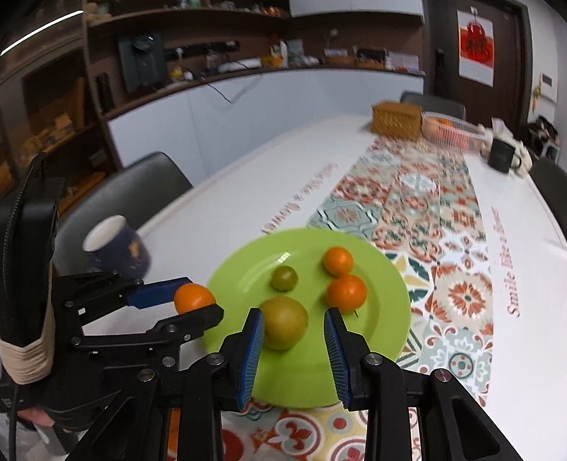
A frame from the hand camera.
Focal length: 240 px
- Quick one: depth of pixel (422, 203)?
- 372 millimeters
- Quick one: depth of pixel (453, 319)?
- 199 millimeters
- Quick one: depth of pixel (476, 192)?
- 396 millimeters
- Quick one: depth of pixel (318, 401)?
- 148 millimeters
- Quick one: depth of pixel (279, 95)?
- 1381 millimeters
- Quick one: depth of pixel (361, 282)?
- 213 millimeters
